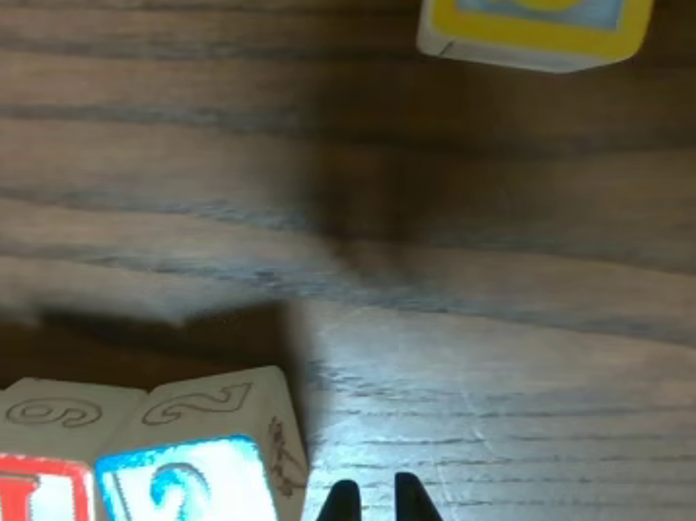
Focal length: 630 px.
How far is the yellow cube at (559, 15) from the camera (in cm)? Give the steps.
Actual size ≈ 3.1 cm
Edge pixels: (420, 15), (650, 15)
Size in pixels = 650 - 420 = 230 px
Depth = focal length · actual size / size in pixels = 630 · 3.1 / 230 = 8.5 cm
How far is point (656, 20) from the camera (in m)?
0.113
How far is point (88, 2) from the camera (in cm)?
11.5
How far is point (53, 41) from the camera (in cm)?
11.8
